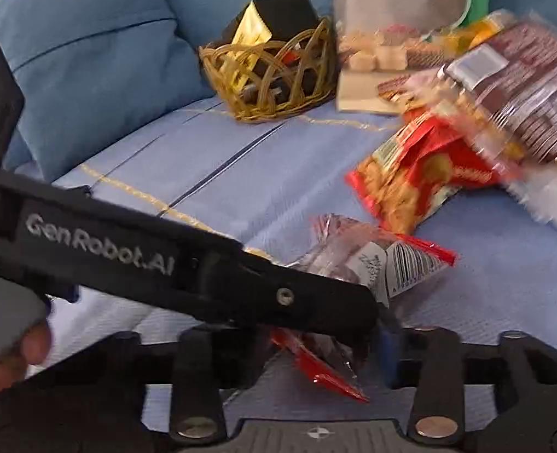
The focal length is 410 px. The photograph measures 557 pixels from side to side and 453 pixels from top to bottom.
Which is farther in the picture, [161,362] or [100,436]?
[161,362]

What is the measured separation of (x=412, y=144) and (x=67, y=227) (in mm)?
178

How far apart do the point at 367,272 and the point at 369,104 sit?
0.246 m

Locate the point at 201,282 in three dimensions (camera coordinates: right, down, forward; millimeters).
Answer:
(-17, 12, 89)

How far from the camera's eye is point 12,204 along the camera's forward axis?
78 millimetres

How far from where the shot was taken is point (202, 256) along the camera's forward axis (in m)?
0.090

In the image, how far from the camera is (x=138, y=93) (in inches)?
20.39

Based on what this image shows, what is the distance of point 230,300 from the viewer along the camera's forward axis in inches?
3.62

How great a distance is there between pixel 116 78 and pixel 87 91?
45 millimetres

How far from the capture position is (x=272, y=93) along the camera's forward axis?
0.382 meters

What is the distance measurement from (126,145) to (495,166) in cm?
43.8

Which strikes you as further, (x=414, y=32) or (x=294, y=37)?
(x=294, y=37)

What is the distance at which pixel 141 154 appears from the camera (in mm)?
443

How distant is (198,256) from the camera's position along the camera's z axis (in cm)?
9.0

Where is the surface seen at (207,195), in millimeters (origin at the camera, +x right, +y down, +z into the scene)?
(-55, -23, 312)

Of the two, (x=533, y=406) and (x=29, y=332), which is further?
(x=29, y=332)

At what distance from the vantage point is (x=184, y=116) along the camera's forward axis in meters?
0.507

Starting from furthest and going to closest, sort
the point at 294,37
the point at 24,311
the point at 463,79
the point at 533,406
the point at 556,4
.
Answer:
the point at 294,37 → the point at 556,4 → the point at 463,79 → the point at 24,311 → the point at 533,406

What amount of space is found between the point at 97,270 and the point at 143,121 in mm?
495

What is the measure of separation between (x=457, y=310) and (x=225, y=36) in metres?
0.365

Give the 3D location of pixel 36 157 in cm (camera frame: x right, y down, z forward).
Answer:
(-32.4, -8.6, 46.7)

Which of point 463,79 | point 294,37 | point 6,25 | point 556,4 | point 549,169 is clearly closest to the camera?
point 549,169

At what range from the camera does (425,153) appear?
201 mm
